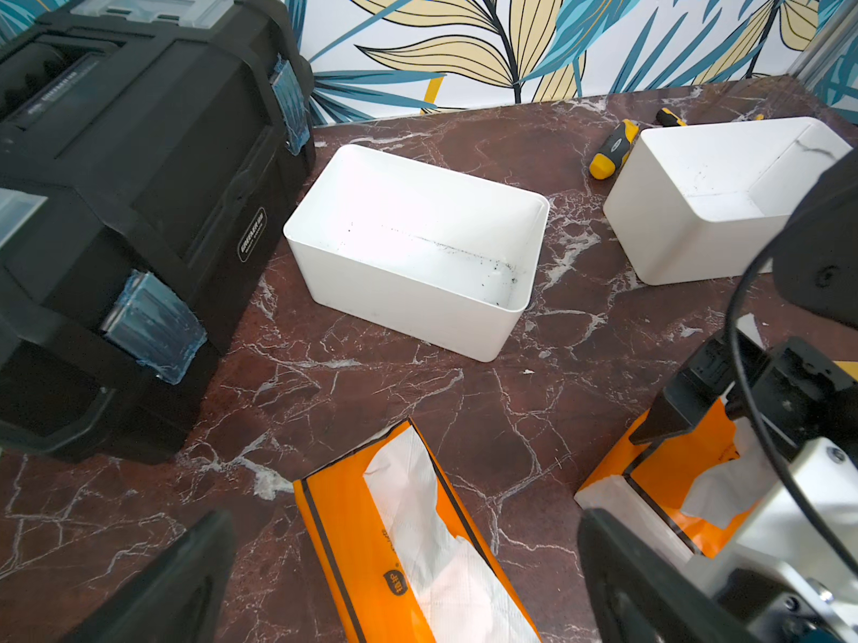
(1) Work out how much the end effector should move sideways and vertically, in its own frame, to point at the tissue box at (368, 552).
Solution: left by 0.8 in, then down by 4.6 in
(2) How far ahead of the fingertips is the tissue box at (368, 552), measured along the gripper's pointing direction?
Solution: 2.6 in
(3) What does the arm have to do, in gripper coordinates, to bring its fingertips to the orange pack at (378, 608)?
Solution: left by 0.5 in, then down by 5.1 in, then forward by 1.8 in
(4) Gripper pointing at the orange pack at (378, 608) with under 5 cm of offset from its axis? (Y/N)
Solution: N
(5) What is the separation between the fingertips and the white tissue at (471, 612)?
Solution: 5.7 in
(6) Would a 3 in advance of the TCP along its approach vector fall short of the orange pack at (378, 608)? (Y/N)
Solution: N
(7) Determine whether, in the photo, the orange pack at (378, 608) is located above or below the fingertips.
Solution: below
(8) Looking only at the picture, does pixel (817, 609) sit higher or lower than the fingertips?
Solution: lower
